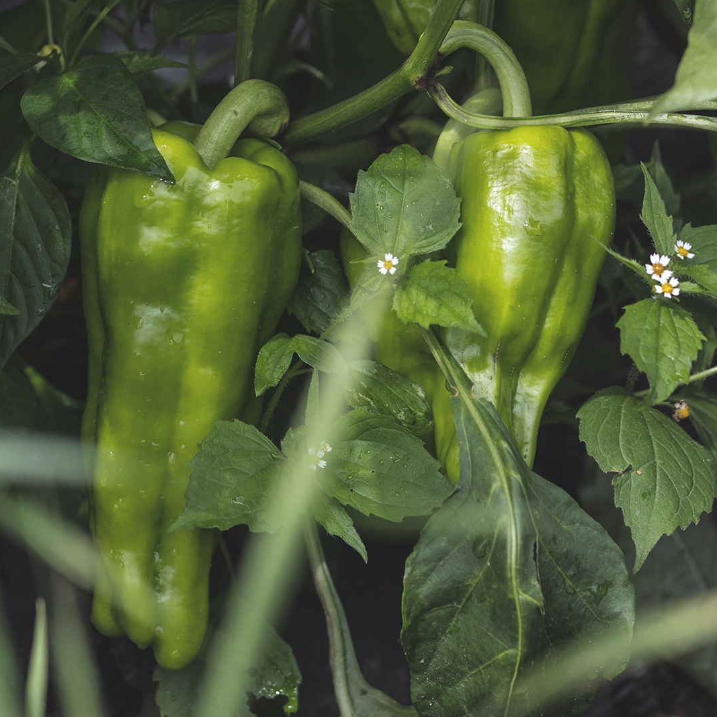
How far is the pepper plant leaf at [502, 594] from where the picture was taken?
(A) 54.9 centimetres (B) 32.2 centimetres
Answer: (B) 32.2 centimetres
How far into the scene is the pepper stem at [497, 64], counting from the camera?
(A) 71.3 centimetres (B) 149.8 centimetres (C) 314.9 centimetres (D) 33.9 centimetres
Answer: (D) 33.9 centimetres
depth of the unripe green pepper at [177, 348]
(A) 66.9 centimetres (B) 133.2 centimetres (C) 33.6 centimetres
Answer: (C) 33.6 centimetres
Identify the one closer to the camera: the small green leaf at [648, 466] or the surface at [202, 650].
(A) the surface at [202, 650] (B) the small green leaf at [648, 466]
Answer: (B) the small green leaf at [648, 466]
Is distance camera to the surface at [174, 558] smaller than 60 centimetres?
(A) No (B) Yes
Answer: (B) Yes
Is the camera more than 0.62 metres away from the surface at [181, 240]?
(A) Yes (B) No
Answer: (B) No
